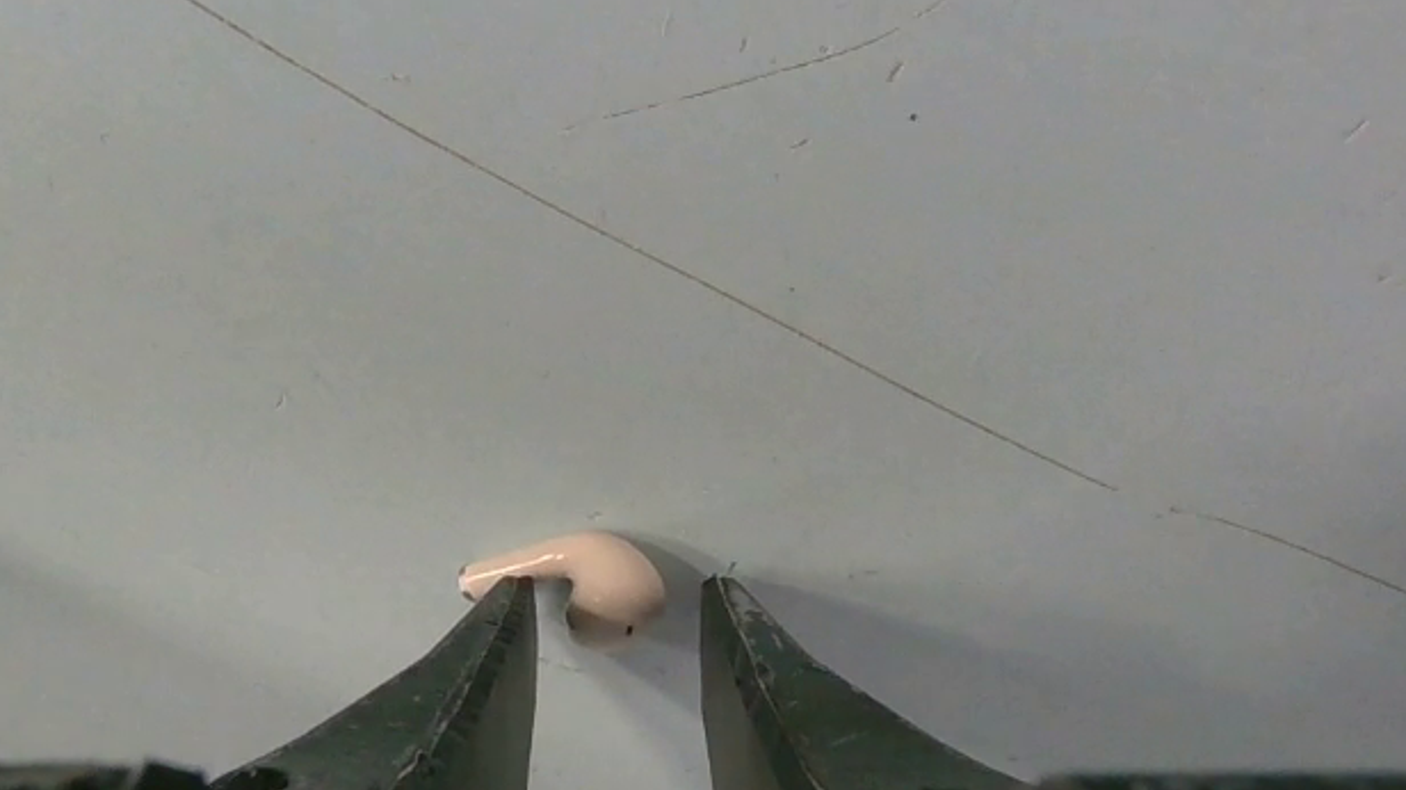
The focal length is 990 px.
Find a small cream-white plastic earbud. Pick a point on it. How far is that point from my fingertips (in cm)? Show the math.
Where the fingertips would meet: at (616, 592), depth ≈ 14.9 cm
Small cream-white plastic earbud: at (594, 560), depth ≈ 14.7 cm
Forward = object depth - fingertip depth = 14.7 - 14.9 = -0.2 cm
Right of the fingertips ≈ -0.3 cm
Down from the fingertips ≈ -0.5 cm
Total distance = sqrt(forward^2 + right^2 + down^2) = sqrt((-0.2)^2 + (-0.3)^2 + (-0.5)^2) = 0.6 cm
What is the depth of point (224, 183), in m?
0.133
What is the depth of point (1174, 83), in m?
0.113
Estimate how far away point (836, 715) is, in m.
0.090
